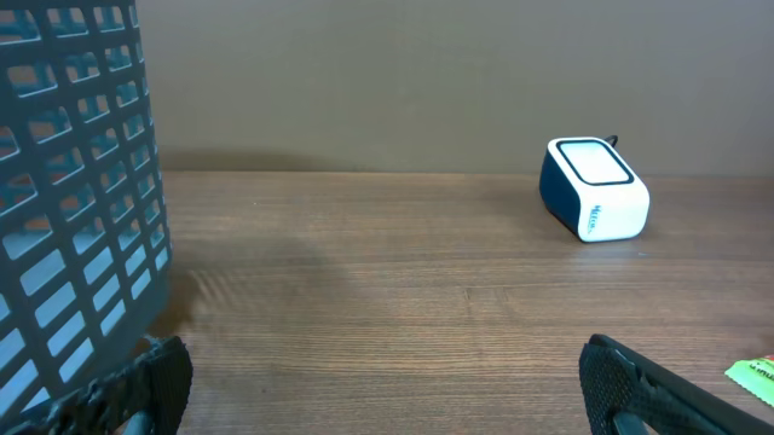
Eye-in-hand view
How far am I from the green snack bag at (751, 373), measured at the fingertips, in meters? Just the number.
0.344
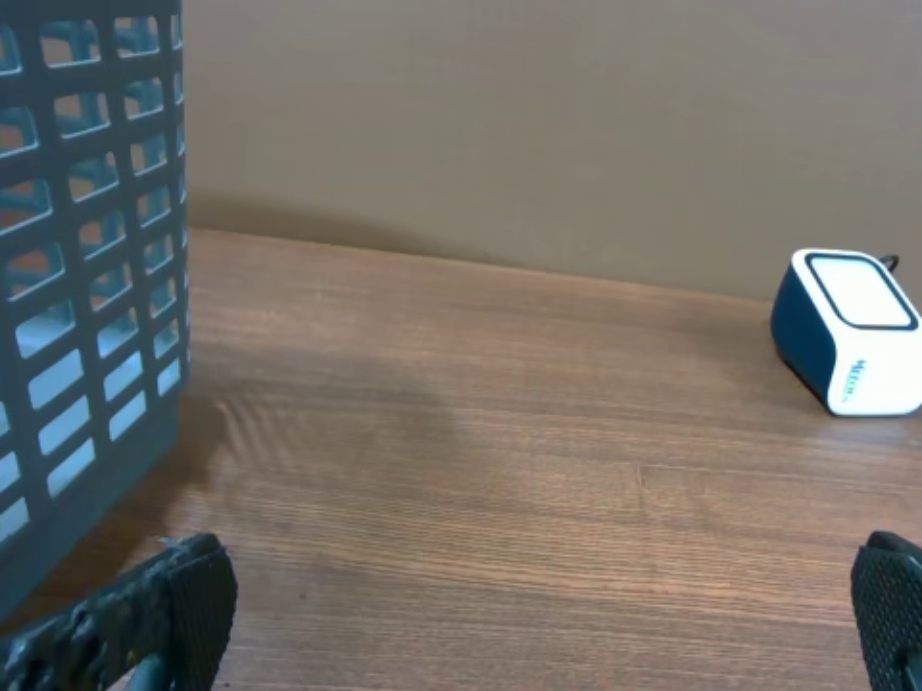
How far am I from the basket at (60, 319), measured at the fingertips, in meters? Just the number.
0.233
